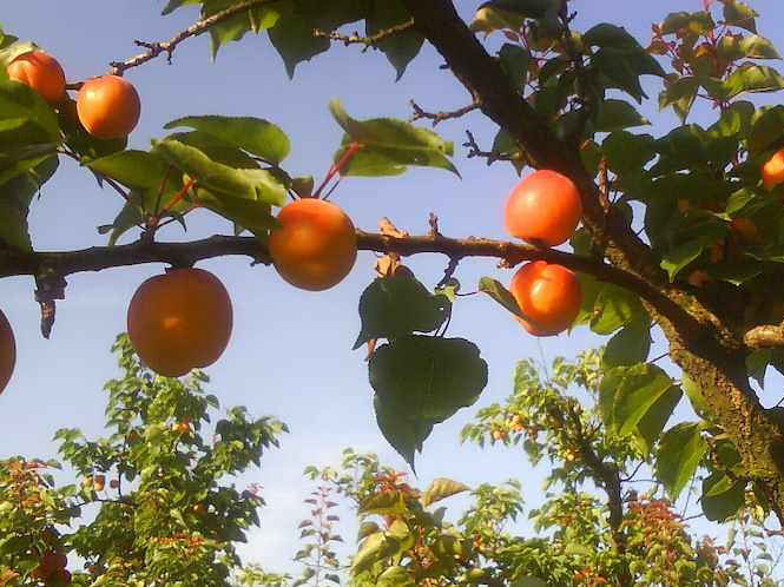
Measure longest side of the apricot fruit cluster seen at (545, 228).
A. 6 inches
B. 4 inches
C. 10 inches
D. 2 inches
B
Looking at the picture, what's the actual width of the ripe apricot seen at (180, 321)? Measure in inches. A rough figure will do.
2 inches.
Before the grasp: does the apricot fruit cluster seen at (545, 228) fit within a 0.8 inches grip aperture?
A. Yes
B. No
B
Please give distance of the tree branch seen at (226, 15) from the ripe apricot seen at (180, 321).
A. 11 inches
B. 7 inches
B
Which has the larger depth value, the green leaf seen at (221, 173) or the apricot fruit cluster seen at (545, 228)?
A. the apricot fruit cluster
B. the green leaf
A
